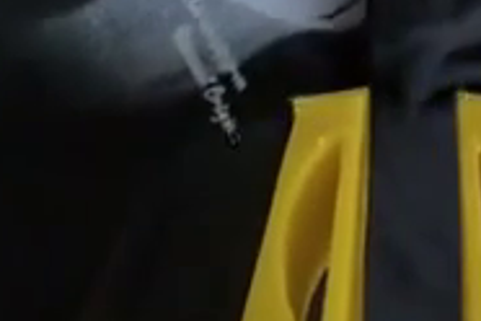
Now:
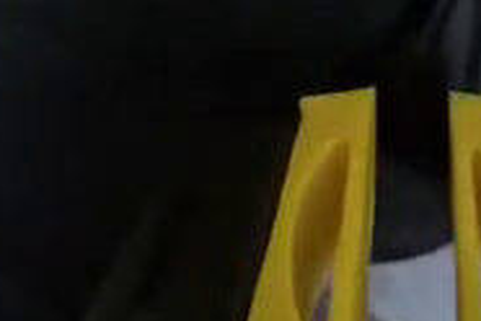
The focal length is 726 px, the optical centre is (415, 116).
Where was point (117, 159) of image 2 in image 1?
out of view
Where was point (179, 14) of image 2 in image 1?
out of view
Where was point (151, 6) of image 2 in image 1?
out of view
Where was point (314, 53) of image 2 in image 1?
out of view
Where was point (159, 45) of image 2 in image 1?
out of view
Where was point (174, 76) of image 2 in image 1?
out of view
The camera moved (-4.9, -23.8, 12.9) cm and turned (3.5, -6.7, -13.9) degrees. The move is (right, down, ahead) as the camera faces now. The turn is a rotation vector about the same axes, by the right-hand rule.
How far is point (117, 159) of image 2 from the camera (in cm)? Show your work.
Same point in image 1: out of view, so can't triangulate
Depth ≈ 20.9 cm
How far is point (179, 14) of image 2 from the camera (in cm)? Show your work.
Same point in image 1: out of view, so can't triangulate
Depth ≈ 23.3 cm
